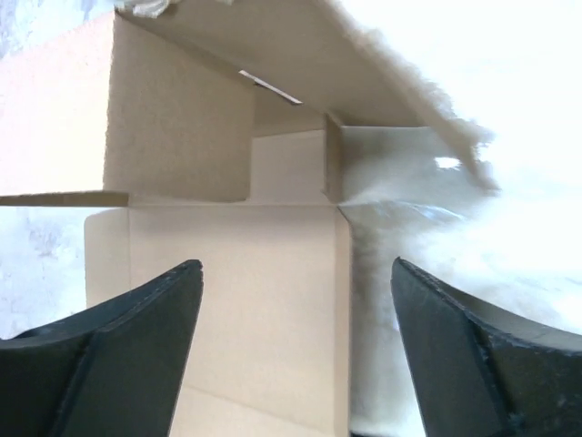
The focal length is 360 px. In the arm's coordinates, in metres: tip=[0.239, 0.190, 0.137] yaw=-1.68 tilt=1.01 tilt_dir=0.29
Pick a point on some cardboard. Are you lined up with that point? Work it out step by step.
Cardboard: at (267, 372)
Where the gripper would land, going straight down: (386, 252)
Gap right in the image ≈ -0.106 m
Gap up in the image ≈ -0.108 m
Image right, in the arm's axes = (cos(yaw), sin(yaw)) = (cos(-1.68), sin(-1.68)) = (-0.109, -0.994)
Image up, in the arm's axes = (-sin(yaw), cos(yaw)) = (0.994, -0.109)
Move = gap right × image right + gap up × image up = -0.106 × (-0.109, -0.994) + (-0.108) × (0.994, -0.109) = (-0.096, 0.117) m
New position = tip + move = (0.239, 0.190) + (-0.096, 0.117) = (0.143, 0.307) m
Length of the move = √((-0.096)² + 0.117²) = 0.151 m
Lined up (within 0.02 m)? 0.151 ≥ 0.02, so no
